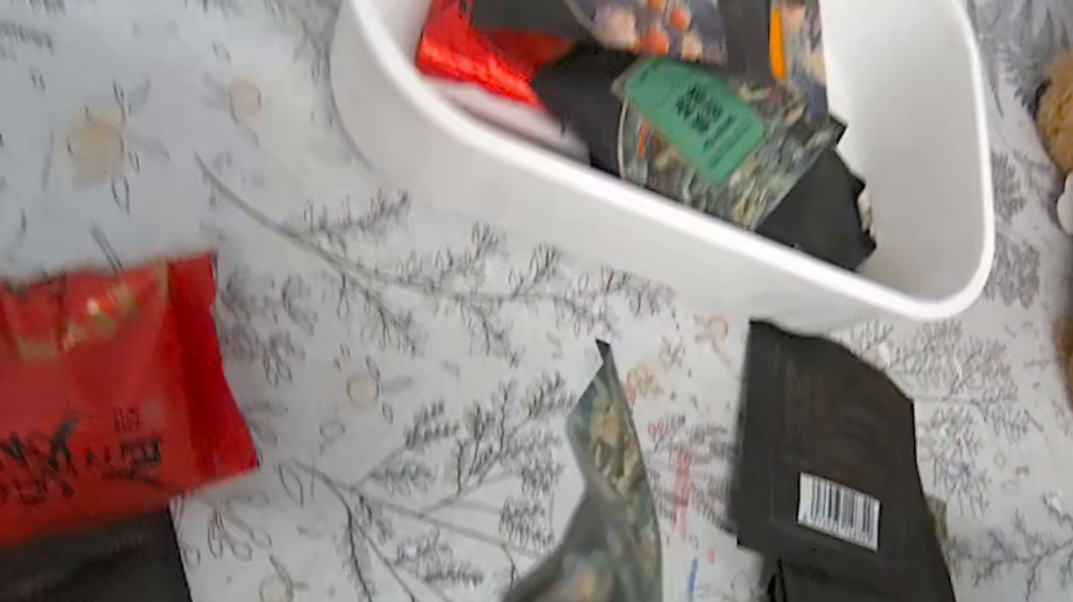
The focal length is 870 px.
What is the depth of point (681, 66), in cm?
31.0
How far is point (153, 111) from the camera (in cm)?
24.8
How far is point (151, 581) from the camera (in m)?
0.21
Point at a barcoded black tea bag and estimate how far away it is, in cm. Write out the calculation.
Position in the image: (826, 500)
Opposite edges: (829, 574), (852, 354)
Size in the image = √((852 − 829)² + (574 − 354)²) = 221 px
Physical size ≈ 8.3 cm
Distance = focal length × physical size / size in the image = 870 × 8.3 / 221 = 32.7 cm
